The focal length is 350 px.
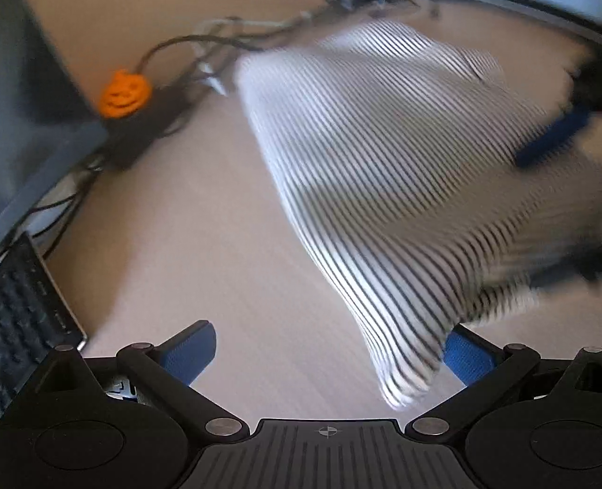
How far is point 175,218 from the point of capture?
0.929ft

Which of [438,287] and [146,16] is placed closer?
[438,287]

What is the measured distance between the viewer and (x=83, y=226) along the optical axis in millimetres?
322

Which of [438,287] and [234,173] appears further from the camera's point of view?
[234,173]

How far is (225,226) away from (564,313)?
0.234 meters

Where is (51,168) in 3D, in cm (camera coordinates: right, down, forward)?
(-17.5, -5.2, 19.8)

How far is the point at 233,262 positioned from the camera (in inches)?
9.48

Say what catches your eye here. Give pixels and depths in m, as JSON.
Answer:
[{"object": "pale wooden desk", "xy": [194, 230], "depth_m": 0.270}]

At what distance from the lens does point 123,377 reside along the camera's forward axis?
82mm

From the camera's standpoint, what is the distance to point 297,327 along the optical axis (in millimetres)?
202

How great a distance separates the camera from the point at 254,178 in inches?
11.04

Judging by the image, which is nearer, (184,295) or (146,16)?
(184,295)

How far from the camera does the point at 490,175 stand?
185 millimetres

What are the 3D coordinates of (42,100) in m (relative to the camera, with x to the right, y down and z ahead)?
(-0.172, -0.092, 0.171)

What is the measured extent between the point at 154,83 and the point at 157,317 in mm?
297

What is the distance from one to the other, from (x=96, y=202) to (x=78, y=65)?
16.2 cm

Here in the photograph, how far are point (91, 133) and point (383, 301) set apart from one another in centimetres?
21.3

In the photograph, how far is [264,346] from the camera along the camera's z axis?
0.202 meters
